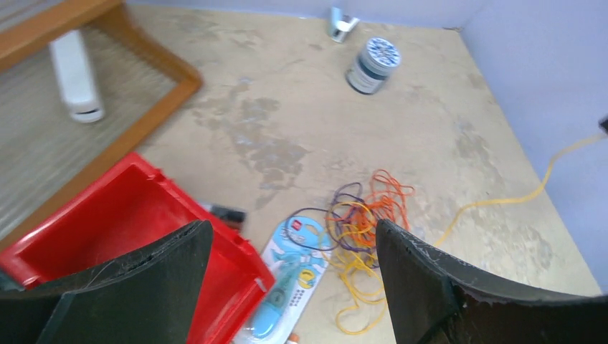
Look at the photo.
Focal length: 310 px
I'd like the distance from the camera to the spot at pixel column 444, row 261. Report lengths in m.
0.092 meters
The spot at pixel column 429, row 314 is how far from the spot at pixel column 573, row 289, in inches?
25.0 inches
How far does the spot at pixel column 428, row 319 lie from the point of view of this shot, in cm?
8.6 centimeters
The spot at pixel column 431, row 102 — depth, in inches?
23.2 inches
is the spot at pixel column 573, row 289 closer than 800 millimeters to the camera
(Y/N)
Y
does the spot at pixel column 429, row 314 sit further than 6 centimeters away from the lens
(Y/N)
Y
